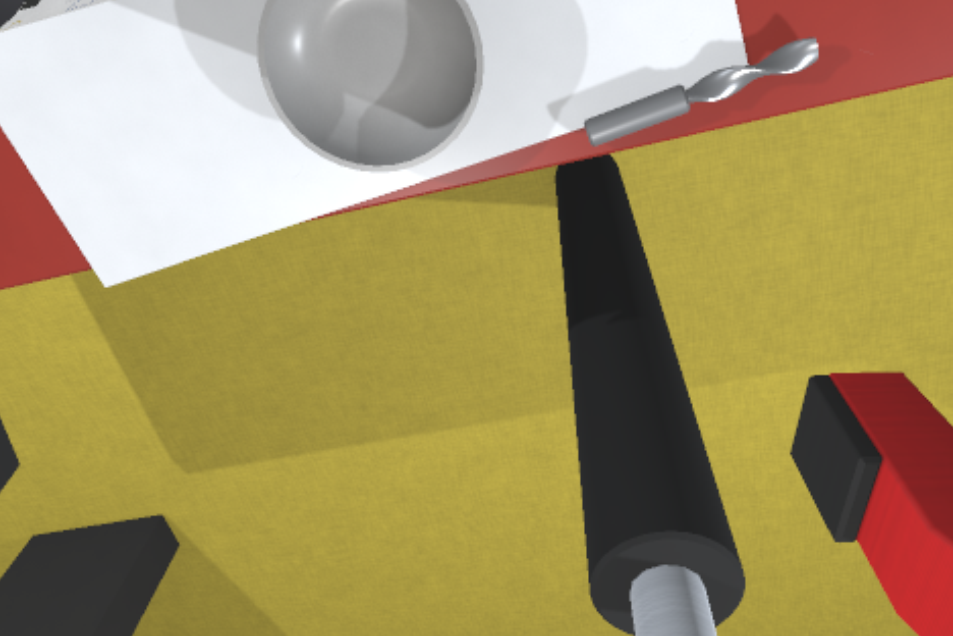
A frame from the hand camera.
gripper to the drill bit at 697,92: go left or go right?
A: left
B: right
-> B
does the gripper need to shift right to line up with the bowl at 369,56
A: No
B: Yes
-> A
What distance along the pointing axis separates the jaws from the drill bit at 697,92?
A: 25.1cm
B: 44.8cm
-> A
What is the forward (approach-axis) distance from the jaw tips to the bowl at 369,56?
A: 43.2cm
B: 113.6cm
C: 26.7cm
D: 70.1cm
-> C
